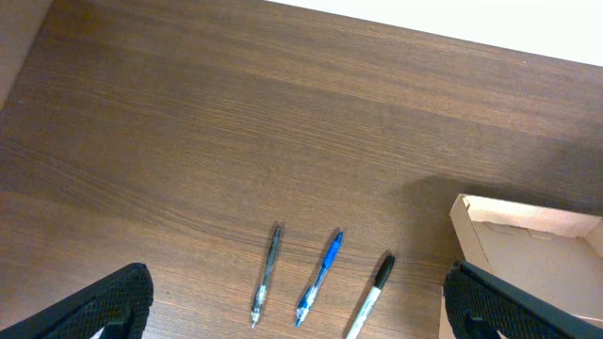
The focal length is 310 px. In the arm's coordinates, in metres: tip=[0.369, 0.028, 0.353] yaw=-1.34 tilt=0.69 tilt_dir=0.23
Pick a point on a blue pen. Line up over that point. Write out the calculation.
Blue pen: at (308, 298)
Spot straight below the gripper: (301, 251)
Error right in the picture: about 0.011 m
Error up in the picture: about -0.063 m
Picture right, in the arm's axes = (cos(yaw), sin(yaw)) = (cos(-1.34), sin(-1.34)) = (0.229, -0.973)
Picture up, in the arm's axes = (-sin(yaw), cos(yaw)) = (0.973, 0.229)
Move = error right * picture right + error up * picture up = 0.011 * (0.229, -0.973) + (-0.063) * (0.973, 0.229) = (-0.059, -0.025) m
Target = tip + move = (0.369, 0.028) + (-0.059, -0.025) = (0.310, 0.003) m
Length of the move = sqrt((-0.059)^2 + (-0.025)^2) = 0.064 m
Lined up before the move (within 0.02 m)? 0.064 >= 0.02, so no
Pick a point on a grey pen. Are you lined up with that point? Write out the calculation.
Grey pen: at (262, 288)
Spot straight below the gripper: (301, 251)
Error right in the picture: about -0.055 m
Error up in the picture: about -0.052 m
Picture right, in the arm's axes = (cos(yaw), sin(yaw)) = (cos(-1.34), sin(-1.34)) = (0.229, -0.973)
Picture up, in the arm's axes = (-sin(yaw), cos(yaw)) = (0.973, 0.229)
Move = error right * picture right + error up * picture up = -0.055 * (0.229, -0.973) + (-0.052) * (0.973, 0.229) = (-0.063, 0.042) m
Target = tip + move = (0.369, 0.028) + (-0.063, 0.042) = (0.306, 0.070) m
Length of the move = sqrt((-0.063)^2 + 0.042^2) = 0.076 m
Lined up (within 0.02 m)? 0.076 >= 0.02, so no
